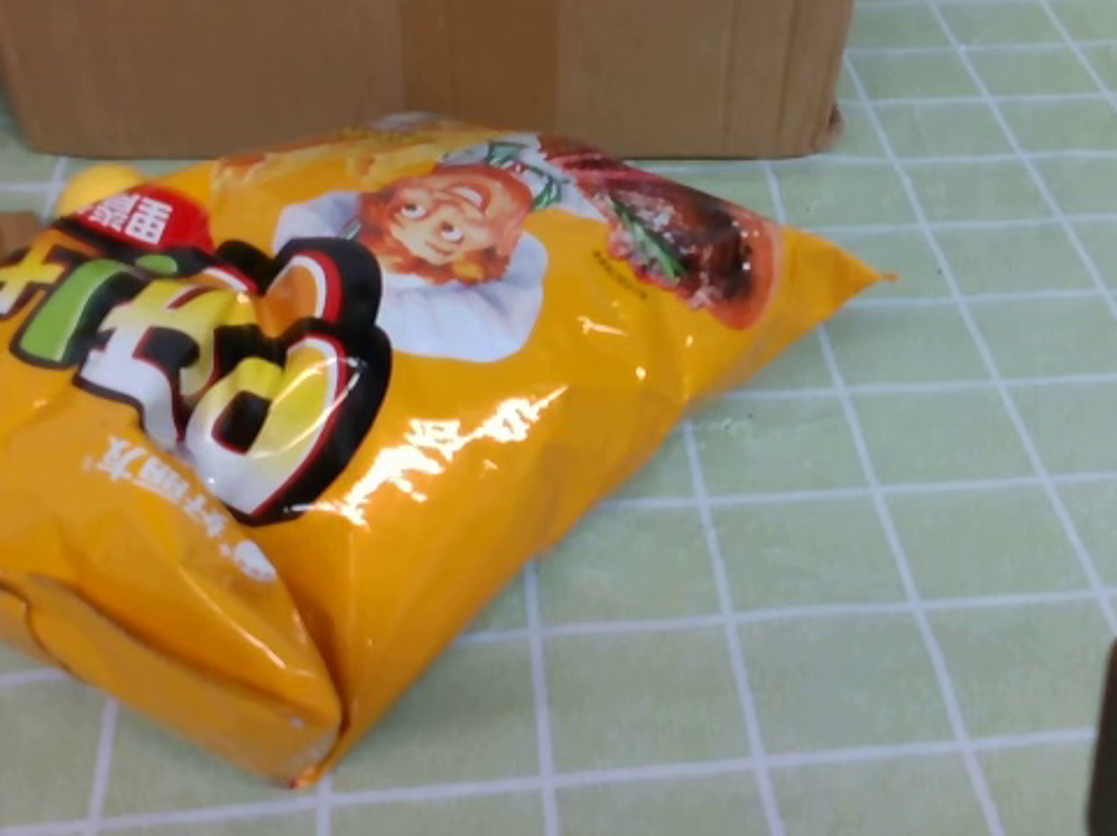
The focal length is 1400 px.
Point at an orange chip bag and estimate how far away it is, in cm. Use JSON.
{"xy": [244, 433], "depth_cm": 29.8}
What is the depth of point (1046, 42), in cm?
59.7
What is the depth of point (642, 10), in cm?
46.5
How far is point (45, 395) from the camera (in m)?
0.29
